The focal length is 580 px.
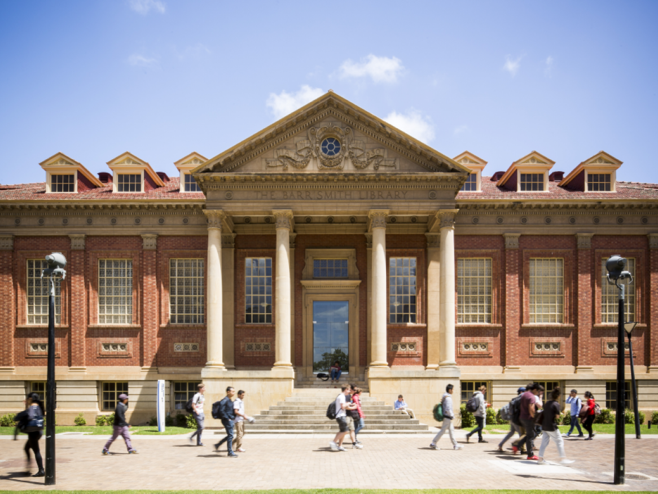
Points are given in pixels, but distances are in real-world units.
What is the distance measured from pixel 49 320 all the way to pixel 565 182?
27.1 m

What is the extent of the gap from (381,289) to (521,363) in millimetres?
9107

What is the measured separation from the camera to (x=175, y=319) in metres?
29.2

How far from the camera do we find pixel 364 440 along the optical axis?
19.5 m

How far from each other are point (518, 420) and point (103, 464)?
36.7ft

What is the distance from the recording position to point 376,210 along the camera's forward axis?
25234mm

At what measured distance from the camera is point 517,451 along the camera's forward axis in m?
16.5

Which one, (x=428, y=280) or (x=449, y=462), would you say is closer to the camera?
(x=449, y=462)

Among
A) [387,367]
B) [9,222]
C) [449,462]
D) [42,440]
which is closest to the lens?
[449,462]

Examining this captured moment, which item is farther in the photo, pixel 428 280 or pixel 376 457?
pixel 428 280

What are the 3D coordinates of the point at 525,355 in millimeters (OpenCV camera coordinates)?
(9817, 5424, 28797)

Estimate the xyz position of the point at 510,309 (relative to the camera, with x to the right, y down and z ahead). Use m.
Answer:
(9.13, 3.15, 28.94)

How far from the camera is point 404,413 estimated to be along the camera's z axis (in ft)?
74.2

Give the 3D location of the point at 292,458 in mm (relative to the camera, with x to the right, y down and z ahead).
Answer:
(-997, 5705, 15508)

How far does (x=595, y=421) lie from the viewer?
90.0 feet

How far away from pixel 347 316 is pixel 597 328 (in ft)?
41.1

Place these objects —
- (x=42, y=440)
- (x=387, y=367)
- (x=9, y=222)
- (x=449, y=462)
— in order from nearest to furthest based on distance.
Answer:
(x=449, y=462) → (x=42, y=440) → (x=387, y=367) → (x=9, y=222)

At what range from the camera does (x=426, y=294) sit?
29.2 m

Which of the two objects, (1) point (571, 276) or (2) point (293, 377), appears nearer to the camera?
(2) point (293, 377)

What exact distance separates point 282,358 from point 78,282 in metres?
11.8

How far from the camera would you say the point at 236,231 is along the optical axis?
2947 cm

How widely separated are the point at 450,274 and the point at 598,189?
36.6 feet

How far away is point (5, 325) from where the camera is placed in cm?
2888
